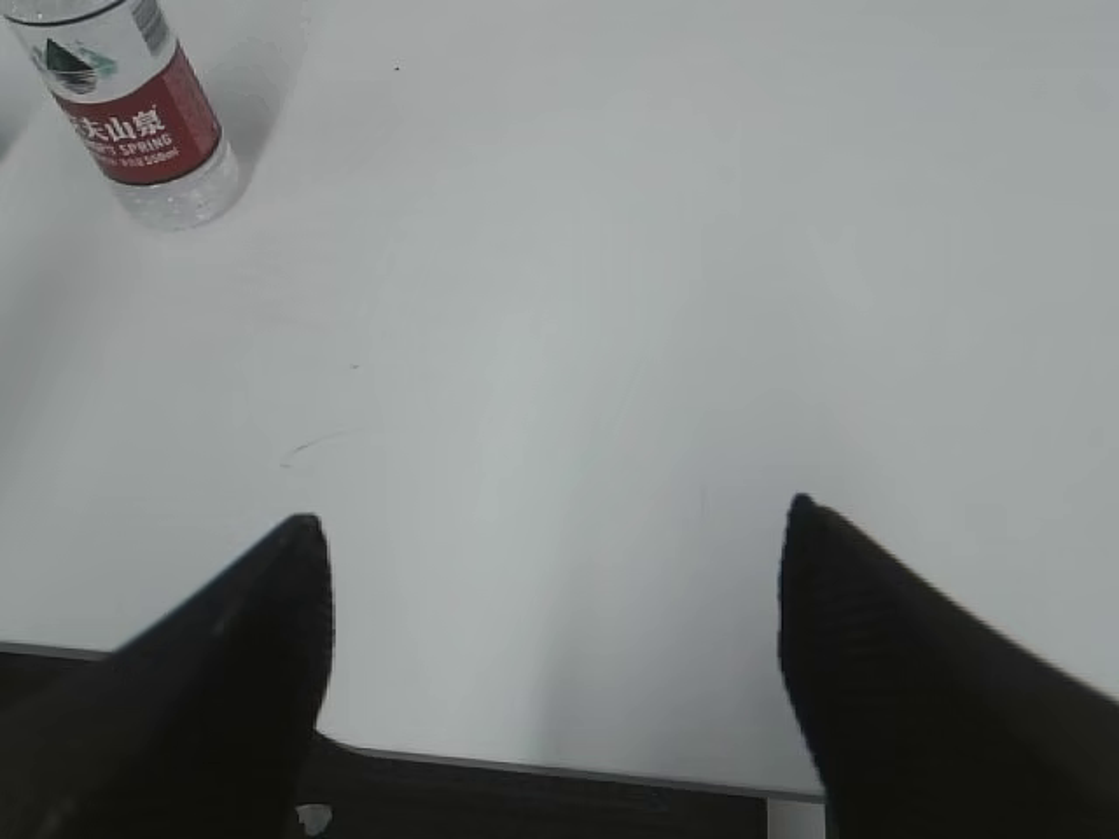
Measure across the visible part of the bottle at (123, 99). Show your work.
True size ≈ 6.3 cm
Edge pixels: (73, 130), (188, 60)
Size in the image = √((188 - 73)² + (130 - 60)²) = 135 px
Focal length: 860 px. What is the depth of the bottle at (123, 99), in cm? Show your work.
Depth = focal length × true size / size in the image = 860 × 6.3 / 135 = 40.1 cm
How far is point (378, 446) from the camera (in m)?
0.382
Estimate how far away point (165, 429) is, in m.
0.393
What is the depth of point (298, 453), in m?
0.382
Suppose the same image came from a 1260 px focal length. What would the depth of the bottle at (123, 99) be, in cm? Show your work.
Depth = focal length × true size / size in the image = 1260 × 6.3 / 135 = 58.8 cm
